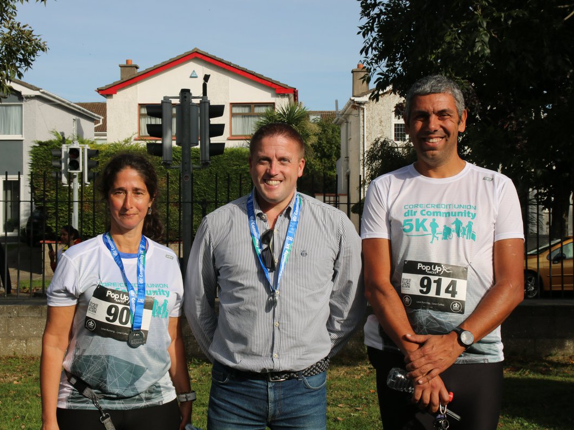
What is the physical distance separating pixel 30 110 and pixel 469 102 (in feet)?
67.5

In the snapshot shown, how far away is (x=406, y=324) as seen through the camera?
285cm

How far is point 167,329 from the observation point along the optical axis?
3.00m

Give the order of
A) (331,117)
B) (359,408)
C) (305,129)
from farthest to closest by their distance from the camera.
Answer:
(331,117)
(305,129)
(359,408)

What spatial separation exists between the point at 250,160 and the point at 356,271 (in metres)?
0.70

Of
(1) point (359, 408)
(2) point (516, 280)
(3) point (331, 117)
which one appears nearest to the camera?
(2) point (516, 280)

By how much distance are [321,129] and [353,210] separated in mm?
39207

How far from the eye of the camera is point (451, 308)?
285cm

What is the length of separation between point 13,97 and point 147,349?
94.8ft

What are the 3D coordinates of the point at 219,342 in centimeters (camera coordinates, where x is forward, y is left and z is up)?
(304, 30, -57)

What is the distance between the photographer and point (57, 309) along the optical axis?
2.80m

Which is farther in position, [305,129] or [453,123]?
[305,129]

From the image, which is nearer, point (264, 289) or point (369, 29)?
point (264, 289)

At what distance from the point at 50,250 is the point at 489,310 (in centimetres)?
853

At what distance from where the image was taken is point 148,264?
2964 millimetres

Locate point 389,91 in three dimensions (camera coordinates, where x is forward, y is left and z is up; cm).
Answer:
(1083, -163, 197)

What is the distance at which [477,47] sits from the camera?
697 centimetres

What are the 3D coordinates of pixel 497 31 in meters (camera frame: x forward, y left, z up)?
(7.49, -2.31, 2.01)

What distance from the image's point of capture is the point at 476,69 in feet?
25.6

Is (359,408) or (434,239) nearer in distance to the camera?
(434,239)

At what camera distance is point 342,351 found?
8.40m

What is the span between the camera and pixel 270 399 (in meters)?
2.93

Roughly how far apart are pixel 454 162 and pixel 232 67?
29.9 meters
